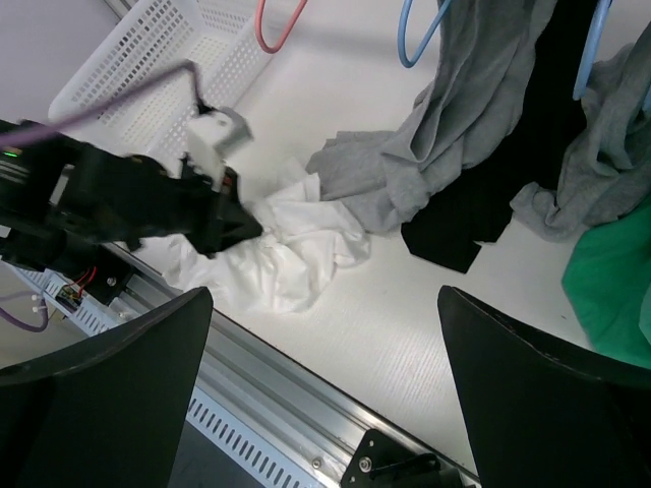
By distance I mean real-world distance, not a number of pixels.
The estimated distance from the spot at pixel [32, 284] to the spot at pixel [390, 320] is 59.7 centimetres.
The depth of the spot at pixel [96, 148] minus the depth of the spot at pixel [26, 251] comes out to -21.8 centimetres.
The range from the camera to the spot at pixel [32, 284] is 65.4 centimetres.
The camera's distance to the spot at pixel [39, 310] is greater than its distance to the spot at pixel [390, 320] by 15.8 centimetres.
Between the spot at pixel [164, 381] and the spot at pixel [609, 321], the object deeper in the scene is the spot at pixel [609, 321].
